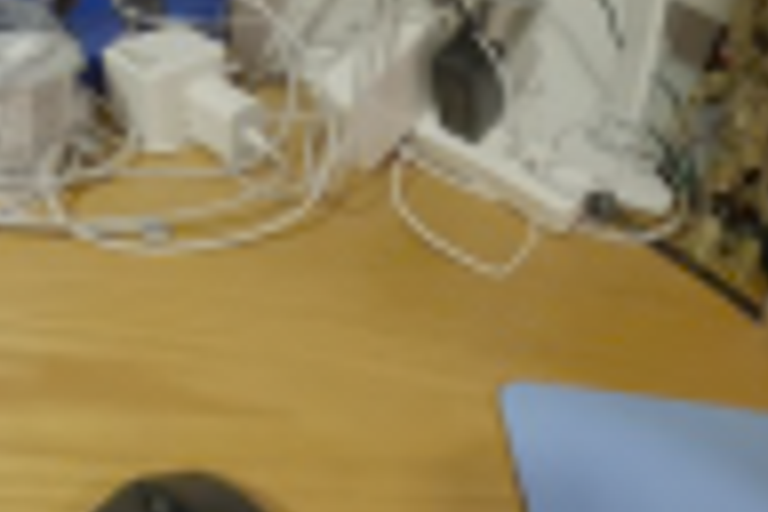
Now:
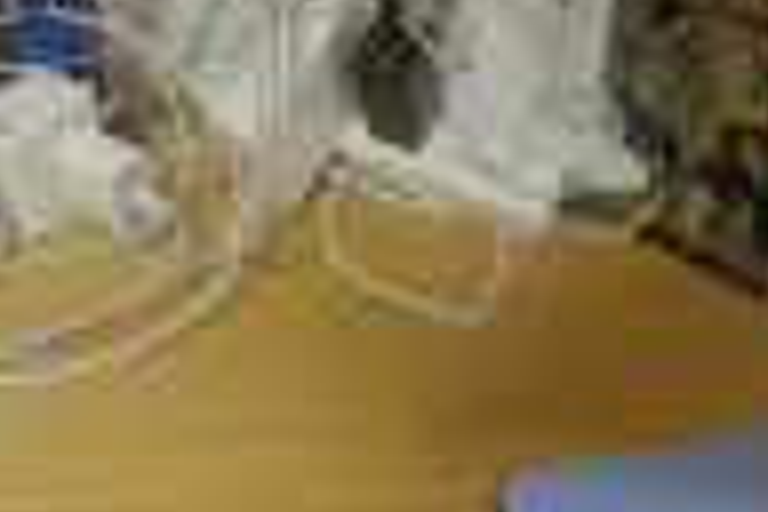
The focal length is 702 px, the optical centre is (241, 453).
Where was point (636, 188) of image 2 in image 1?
[658, 210]
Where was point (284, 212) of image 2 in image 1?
[361, 171]
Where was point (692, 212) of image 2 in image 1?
[704, 236]
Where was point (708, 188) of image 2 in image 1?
[721, 219]
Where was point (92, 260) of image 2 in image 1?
[200, 178]
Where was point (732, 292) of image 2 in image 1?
[729, 308]
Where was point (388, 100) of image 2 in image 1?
[457, 96]
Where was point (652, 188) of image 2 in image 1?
[672, 212]
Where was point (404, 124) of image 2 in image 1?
[467, 118]
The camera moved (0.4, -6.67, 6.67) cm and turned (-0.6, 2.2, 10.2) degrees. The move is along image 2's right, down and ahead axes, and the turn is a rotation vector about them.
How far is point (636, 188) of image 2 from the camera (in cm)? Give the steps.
Same point in image 1: (658, 210)
Lens distortion: too large to triangulate
Depth by eye: about 37.9 cm
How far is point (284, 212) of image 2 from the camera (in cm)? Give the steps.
Same point in image 1: (361, 171)
Lens distortion: too large to triangulate
Depth by eye: about 35.3 cm
